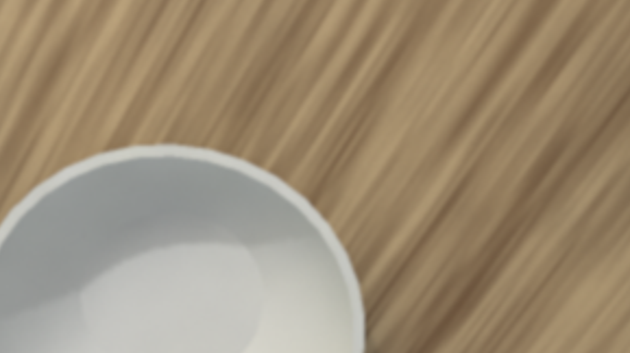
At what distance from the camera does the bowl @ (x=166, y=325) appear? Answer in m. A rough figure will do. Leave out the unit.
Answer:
0.23
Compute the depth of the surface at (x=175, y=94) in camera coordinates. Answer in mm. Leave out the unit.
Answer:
220
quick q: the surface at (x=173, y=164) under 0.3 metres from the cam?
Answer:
Yes.
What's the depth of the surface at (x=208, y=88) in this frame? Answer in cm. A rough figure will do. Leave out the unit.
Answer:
22
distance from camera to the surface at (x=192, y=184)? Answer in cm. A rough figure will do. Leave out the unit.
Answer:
21
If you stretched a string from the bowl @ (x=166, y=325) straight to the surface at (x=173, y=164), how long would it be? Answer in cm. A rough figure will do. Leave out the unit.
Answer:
6
